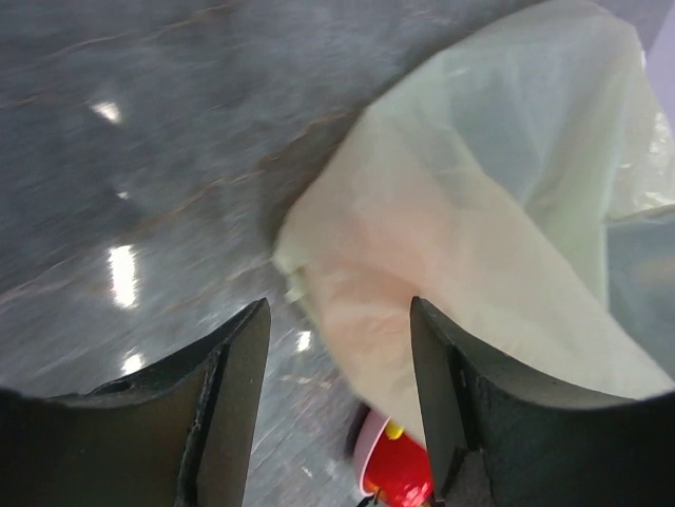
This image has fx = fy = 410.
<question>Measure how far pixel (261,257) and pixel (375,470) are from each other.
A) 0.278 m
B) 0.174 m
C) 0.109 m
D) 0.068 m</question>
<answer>A) 0.278 m</answer>
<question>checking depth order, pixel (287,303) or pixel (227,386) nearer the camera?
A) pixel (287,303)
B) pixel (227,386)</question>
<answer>B) pixel (227,386)</answer>
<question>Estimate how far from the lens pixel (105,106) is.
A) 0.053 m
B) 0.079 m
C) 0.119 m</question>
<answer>C) 0.119 m</answer>
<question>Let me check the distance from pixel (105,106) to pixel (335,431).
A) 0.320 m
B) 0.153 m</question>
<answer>A) 0.320 m</answer>
